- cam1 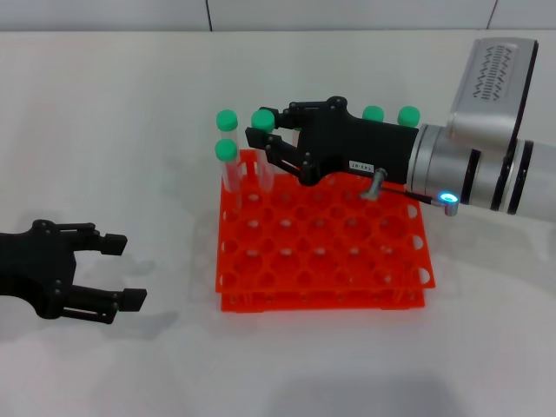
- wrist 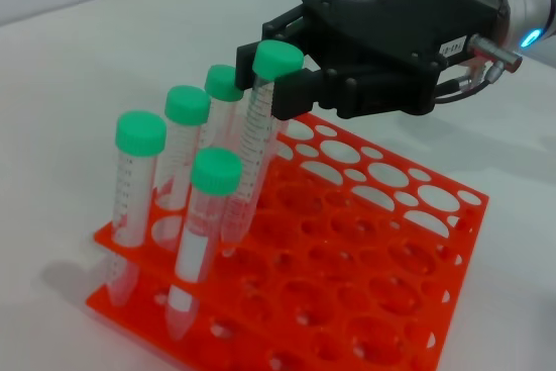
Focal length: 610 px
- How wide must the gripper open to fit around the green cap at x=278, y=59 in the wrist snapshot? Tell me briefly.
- Best guess: 21 millimeters.
